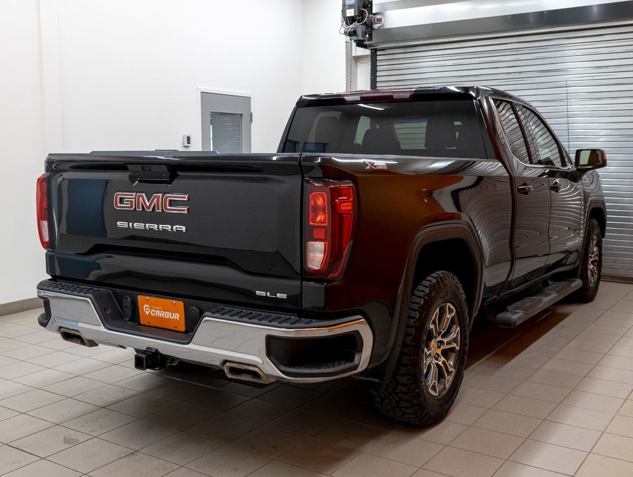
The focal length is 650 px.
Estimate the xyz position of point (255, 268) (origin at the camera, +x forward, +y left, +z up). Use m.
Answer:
(2.67, 0.25, -0.12)

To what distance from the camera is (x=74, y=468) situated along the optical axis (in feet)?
9.35

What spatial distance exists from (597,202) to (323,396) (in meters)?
3.66

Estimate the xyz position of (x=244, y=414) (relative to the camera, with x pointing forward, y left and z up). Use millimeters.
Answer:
(3473, 384, -934)

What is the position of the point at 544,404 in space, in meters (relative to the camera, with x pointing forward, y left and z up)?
(3.66, -1.28, -0.93)

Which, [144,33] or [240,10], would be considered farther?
[240,10]

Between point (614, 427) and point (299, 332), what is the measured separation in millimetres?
1899

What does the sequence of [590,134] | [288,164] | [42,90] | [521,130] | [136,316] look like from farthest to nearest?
[590,134], [42,90], [521,130], [136,316], [288,164]

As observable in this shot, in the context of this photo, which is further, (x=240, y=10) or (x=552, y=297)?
(x=240, y=10)

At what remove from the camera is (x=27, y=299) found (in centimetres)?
618

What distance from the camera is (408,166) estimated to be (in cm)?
295

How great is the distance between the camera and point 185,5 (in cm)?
779

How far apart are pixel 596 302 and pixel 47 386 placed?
507 centimetres

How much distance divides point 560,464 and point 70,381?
286 cm

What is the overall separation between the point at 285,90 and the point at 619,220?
484cm

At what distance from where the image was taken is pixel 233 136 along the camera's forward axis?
28.6 ft

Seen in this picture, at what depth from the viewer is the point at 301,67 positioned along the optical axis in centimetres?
991

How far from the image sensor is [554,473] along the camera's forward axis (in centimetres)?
281

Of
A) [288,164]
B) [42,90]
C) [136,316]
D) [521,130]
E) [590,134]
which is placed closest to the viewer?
[288,164]

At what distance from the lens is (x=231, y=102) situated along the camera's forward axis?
28.1ft

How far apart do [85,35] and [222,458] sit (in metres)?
5.09

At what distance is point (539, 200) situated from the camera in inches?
177

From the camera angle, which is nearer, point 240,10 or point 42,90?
point 42,90
